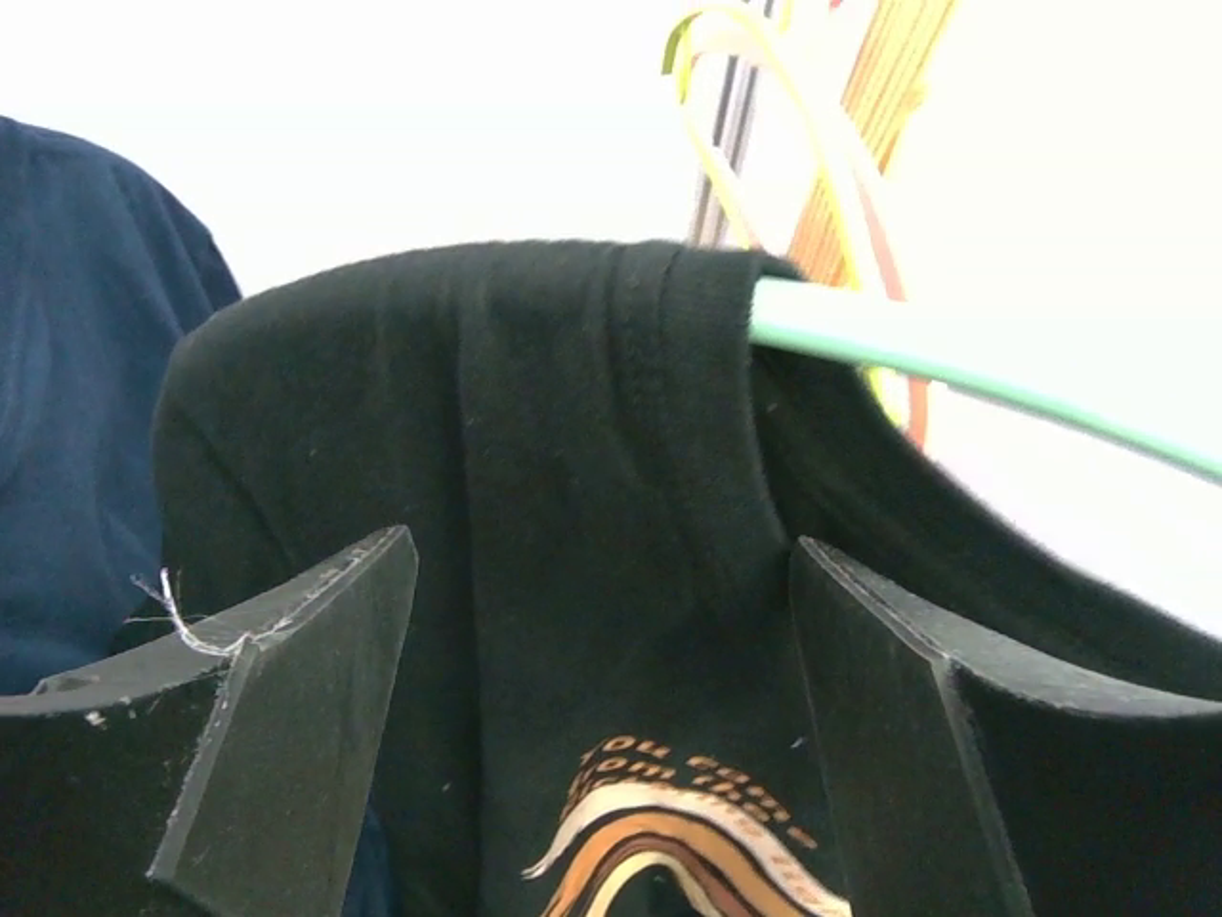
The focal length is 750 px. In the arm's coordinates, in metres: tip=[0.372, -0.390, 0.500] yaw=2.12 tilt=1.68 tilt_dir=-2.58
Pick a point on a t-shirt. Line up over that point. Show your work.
T-shirt: pixel (111, 272)
Going straight down, the gripper lands at: (599, 546)
Gap right in the picture ≈ -0.203 m
Gap up in the picture ≈ 0.183 m
Picture right, in the arm's axes = (cos(yaw), sin(yaw)) = (cos(2.12), sin(2.12)) = (-0.522, 0.853)
Picture up, in the arm's axes = (-sin(yaw), cos(yaw)) = (-0.853, -0.522)
Move = gap right × picture right + gap up × picture up = -0.203 × (-0.522, 0.853) + 0.183 × (-0.853, -0.522) = (-0.050, -0.269) m
New position = tip + move = (0.372, -0.390) + (-0.050, -0.269) = (0.322, -0.659) m
Length of the move = √((-0.050)² + (-0.269)²) = 0.274 m
Lined up to begin with (within 0.02 m)? 0.274 ≥ 0.02, so no
